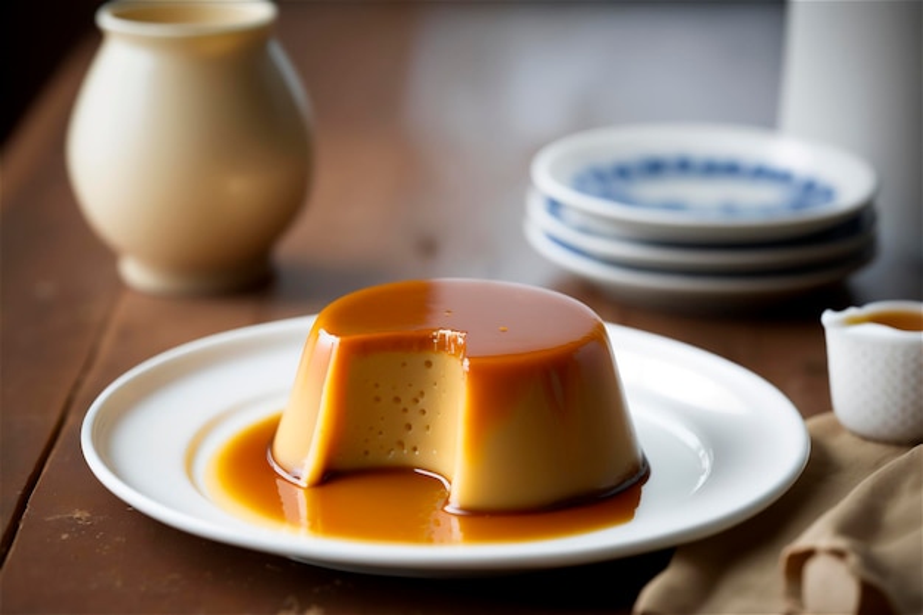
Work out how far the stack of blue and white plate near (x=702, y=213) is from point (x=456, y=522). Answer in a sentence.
The distance from the stack of blue and white plate near (x=702, y=213) to point (x=456, y=522) is 0.304 metres.
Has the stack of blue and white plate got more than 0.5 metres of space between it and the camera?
yep
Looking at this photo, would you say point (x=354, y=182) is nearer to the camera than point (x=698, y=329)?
nope
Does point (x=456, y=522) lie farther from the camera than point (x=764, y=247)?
nope
